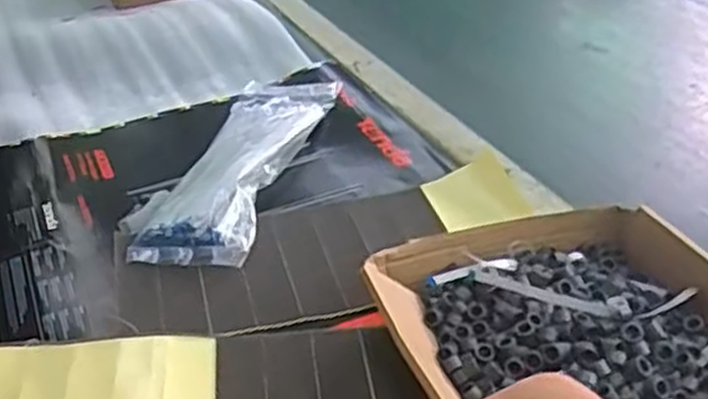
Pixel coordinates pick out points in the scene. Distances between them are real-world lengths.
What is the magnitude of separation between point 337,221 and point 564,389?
380 mm

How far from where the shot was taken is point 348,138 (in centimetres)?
70.6

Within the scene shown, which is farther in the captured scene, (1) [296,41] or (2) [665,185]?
(1) [296,41]

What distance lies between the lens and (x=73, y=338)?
0.497 meters

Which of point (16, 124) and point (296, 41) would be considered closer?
point (16, 124)

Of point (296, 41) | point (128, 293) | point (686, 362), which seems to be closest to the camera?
point (686, 362)

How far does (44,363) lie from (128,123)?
32.1cm

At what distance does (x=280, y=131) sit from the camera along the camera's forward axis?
2.238 ft

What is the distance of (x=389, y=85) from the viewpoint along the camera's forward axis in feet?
2.647

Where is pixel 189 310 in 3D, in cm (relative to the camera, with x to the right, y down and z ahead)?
(-10.8, 7.2, 51.4)

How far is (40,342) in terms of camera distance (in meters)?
0.494

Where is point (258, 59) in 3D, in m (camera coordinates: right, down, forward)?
(-0.100, -0.146, 0.824)

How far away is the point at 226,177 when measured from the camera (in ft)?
2.011

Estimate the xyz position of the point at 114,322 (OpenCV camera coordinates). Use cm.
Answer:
(-15.3, 7.9, 49.8)

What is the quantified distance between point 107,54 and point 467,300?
54.6cm

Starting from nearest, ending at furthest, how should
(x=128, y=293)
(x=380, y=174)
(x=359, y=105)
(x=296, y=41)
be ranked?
(x=128, y=293), (x=380, y=174), (x=359, y=105), (x=296, y=41)

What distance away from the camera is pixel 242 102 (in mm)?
746

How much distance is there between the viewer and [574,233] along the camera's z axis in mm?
541

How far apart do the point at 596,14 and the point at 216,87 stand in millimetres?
438

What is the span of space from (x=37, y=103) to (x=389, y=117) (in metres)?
0.354

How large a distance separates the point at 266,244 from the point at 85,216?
15.5cm

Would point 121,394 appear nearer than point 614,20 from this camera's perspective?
Yes

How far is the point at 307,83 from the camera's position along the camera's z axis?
0.784 m
